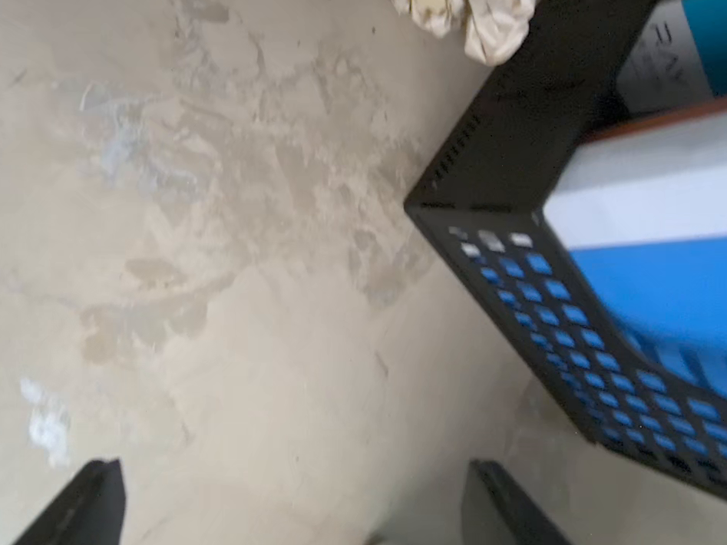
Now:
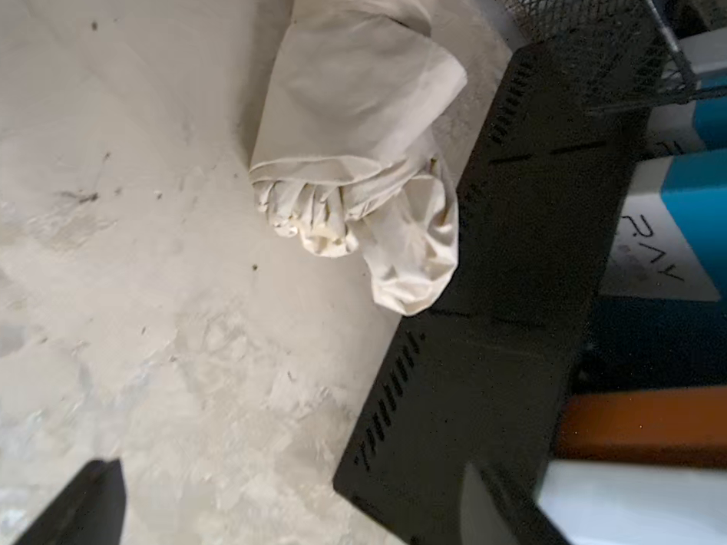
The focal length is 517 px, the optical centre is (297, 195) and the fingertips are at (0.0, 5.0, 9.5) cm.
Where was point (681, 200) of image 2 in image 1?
[698, 3]
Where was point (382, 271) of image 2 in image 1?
[481, 9]
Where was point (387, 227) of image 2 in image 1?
out of view
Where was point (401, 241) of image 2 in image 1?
out of view
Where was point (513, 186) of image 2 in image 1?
[566, 24]
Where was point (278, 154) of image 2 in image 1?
out of view
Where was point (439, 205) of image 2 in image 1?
out of view
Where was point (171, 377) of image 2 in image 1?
[311, 82]
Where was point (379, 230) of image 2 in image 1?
out of view
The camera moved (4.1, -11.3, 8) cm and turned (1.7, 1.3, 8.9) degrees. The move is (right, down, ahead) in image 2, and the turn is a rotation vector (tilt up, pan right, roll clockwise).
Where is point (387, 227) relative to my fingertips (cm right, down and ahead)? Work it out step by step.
Match in image 1: out of view, so can't triangulate
Depth by eye: about 17.8 cm
Right of the camera = (x - centre x) * depth / focal length = (387 - 297) * 17.8 / 517 = 3.1 cm
Down from the camera = (y - centre y) * depth / focal length = (227 - 195) * 17.8 / 517 = 1.1 cm
Offset = (right, down, depth) - fingertips = (3.1, 1.1, 17.8) - (0.0, 5.0, 9.5) = (3.1, -3.9, 8.3) cm
Would the fingertips close on that exact spot? no
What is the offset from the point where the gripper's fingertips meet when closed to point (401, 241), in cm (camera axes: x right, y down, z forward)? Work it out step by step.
Match in image 1: out of view, so can't triangulate
Depth by eye: about 17.6 cm
Right of the camera = (x - centre x) * depth / focal length = (401 - 297) * 17.6 / 517 = 3.5 cm
Down from the camera = (y - centre y) * depth / focal length = (241 - 195) * 17.6 / 517 = 1.6 cm
Offset = (right, down, depth) - fingertips = (3.5, 1.6, 17.6) - (0.0, 5.0, 9.5) = (3.5, -3.4, 8.1) cm
Would the fingertips close on that exact spot? no
